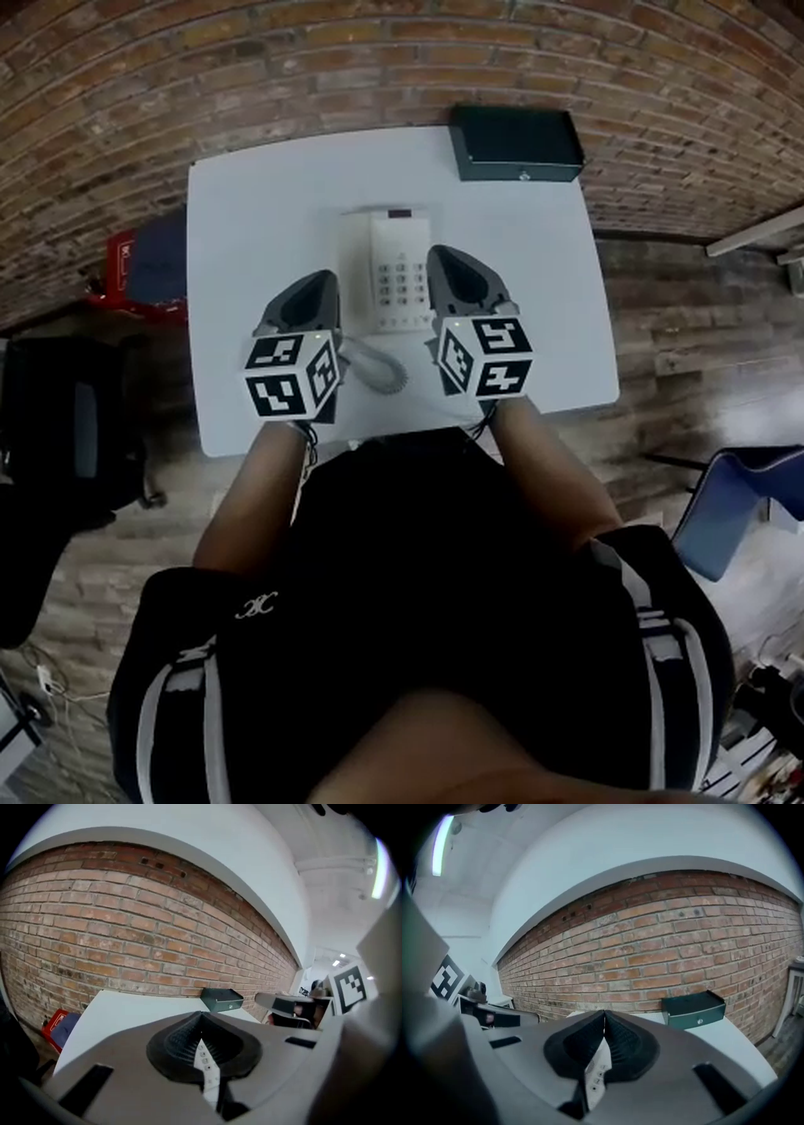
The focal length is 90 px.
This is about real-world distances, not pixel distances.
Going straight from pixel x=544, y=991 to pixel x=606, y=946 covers 0.654 m.
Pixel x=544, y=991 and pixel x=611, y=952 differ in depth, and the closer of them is pixel x=611, y=952.
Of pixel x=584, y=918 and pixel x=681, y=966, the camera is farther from pixel x=584, y=918.
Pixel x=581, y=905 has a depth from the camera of 0.526 m.
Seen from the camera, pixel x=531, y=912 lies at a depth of 0.508 m.
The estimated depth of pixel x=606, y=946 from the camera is 0.487 m.
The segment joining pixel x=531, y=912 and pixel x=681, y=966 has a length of 0.933 m.
